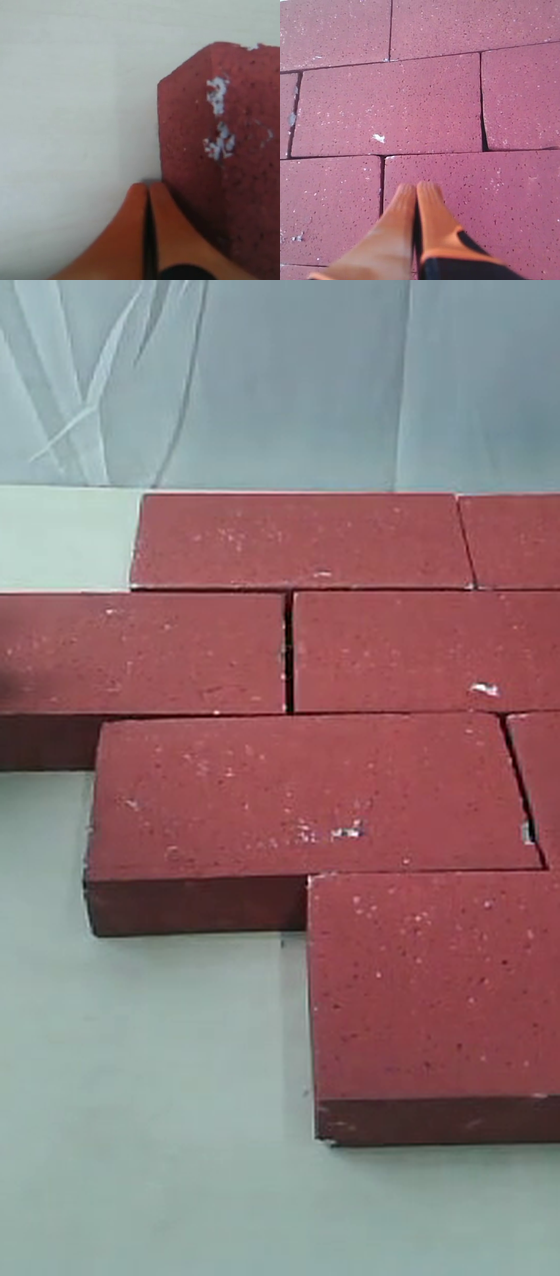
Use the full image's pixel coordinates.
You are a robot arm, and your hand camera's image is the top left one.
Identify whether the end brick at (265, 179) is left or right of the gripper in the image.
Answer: To grasp the end brick at (265, 179), the jaws have to slide right.
